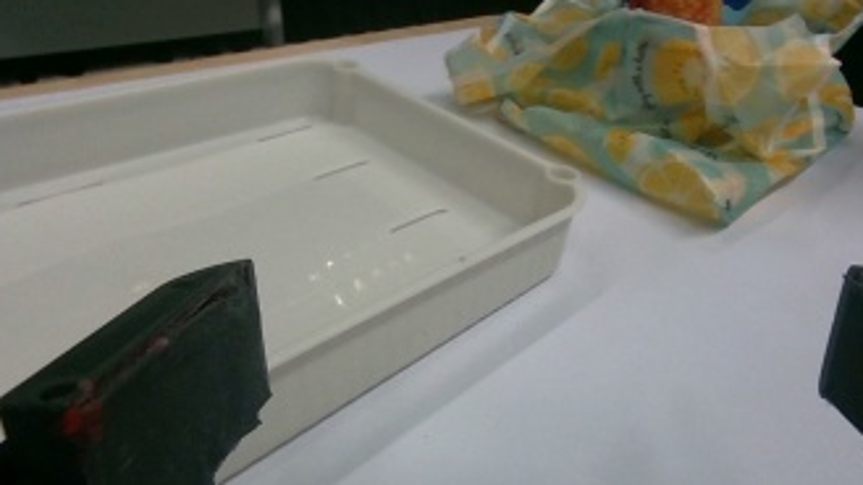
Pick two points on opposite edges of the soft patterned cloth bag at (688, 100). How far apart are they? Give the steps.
Actual span ≈ 28.0 cm
Opposite edges: (457, 100), (851, 100)
Span in pixels = 851 - 457 = 394 px
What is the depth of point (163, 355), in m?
0.064
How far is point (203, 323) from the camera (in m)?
0.071
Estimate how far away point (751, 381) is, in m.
0.219
